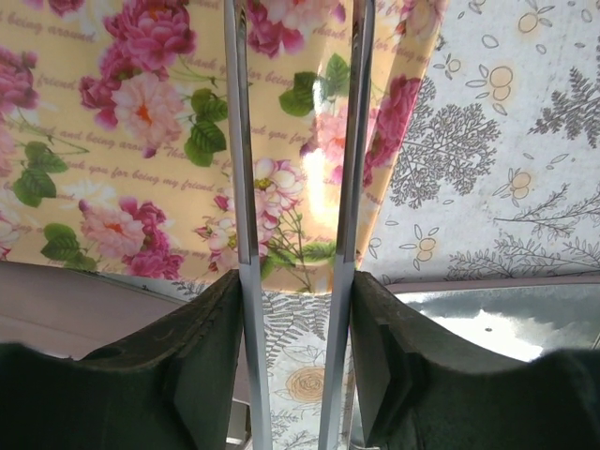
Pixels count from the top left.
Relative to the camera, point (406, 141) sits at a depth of 20 cm.
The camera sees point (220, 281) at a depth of 13 cm.
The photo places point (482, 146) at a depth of 20 cm.
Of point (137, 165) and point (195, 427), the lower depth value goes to point (195, 427).
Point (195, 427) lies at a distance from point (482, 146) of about 19 cm.
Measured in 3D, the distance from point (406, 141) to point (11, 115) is 18 cm.
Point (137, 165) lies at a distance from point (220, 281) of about 10 cm.
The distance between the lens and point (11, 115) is 18 cm.
